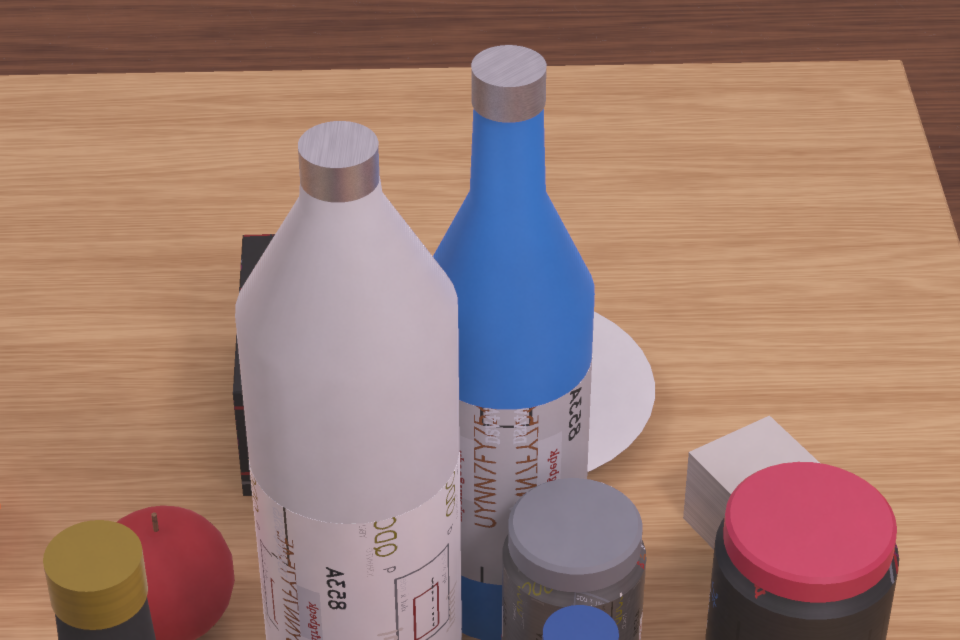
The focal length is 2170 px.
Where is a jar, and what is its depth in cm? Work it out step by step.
Position in the image: (803, 558)
Edges: (714, 551), (897, 551)
Apparent span = 897 - 714 = 183 px
Real span: about 7.7 cm
Depth = focal length * real span / apparent span = 2170 * 7.7 / 183 = 91.3 cm
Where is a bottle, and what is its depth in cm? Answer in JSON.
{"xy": [513, 325], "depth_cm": 90.8}
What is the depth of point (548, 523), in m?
0.932
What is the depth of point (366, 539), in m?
0.881
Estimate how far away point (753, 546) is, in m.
0.902
